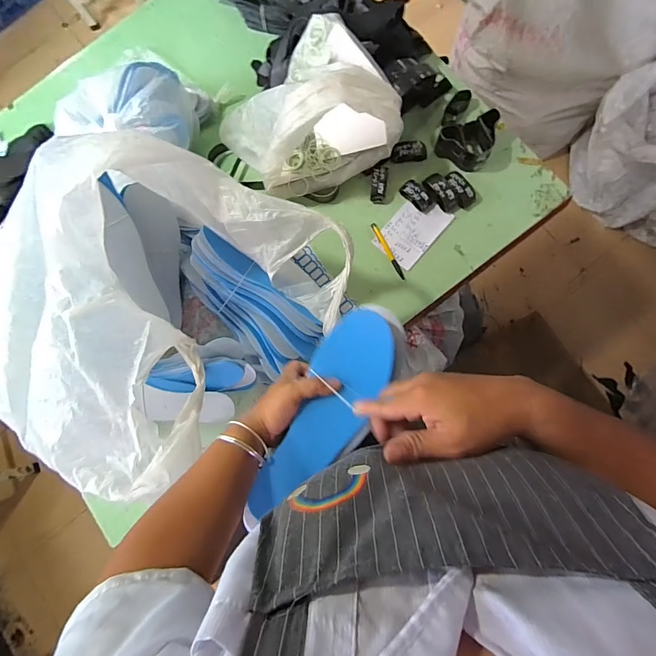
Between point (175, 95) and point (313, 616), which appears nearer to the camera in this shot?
point (313, 616)

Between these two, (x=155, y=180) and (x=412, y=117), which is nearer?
(x=155, y=180)

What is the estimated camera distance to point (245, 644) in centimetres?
18.1

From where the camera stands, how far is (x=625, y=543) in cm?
19.6

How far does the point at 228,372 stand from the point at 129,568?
1.114ft

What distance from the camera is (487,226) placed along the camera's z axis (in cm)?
78.5

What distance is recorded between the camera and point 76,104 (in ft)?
2.442

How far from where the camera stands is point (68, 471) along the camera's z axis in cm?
52.7

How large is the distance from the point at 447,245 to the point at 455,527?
66.9 cm

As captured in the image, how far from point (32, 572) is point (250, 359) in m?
1.558

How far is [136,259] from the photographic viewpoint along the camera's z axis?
0.613 meters

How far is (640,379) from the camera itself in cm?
137.8

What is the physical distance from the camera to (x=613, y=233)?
1.418 m

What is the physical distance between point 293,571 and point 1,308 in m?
0.624

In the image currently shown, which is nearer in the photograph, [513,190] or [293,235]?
[293,235]

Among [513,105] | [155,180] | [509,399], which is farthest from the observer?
[513,105]

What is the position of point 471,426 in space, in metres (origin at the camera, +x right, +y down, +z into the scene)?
(0.112, 0.077, 0.291)

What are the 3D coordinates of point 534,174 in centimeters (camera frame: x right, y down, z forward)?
(43.4, -32.2, 78.5)

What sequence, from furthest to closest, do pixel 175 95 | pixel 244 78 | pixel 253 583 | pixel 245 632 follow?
1. pixel 244 78
2. pixel 175 95
3. pixel 253 583
4. pixel 245 632

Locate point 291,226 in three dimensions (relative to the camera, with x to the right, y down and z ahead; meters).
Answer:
(-0.058, -0.162, 0.595)

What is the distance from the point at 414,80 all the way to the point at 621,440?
0.694 metres

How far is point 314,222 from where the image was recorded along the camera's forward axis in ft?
1.971

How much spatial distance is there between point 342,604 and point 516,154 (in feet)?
2.918
